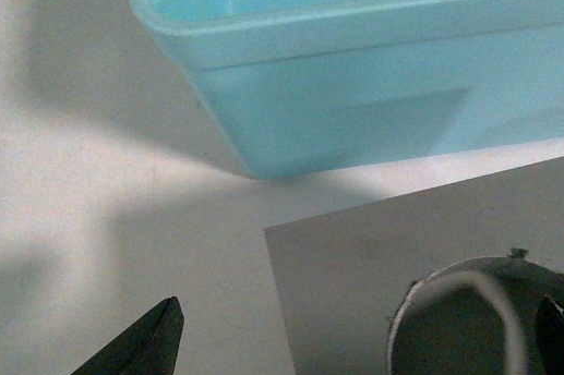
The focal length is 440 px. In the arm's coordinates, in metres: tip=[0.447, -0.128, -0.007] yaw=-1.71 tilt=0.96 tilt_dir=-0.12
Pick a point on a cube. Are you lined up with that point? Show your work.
Cube: pixel (344, 292)
Going straight down, the gripper lands at: (348, 302)
Error right in the picture ~ -0.001 m
Error up in the picture ~ 0.001 m
Picture right, in the arm's axes = (cos(yaw), sin(yaw)) = (cos(-1.71), sin(-1.71)) = (-0.139, -0.990)
Picture up, in the arm's axes = (-sin(yaw), cos(yaw)) = (0.990, -0.139)
Move = error right * picture right + error up * picture up = -0.001 * (-0.139, -0.990) + 0.001 * (0.990, -0.139) = (0.001, 0.001) m
New position = tip + move = (0.447, -0.128) + (0.001, 0.001) = (0.448, -0.127) m
Distance to move = sqrt(0.001**2 + 0.001**2) = 0.001 m
Lined up (within 0.02 m)? 0.001 < 0.02, so yes
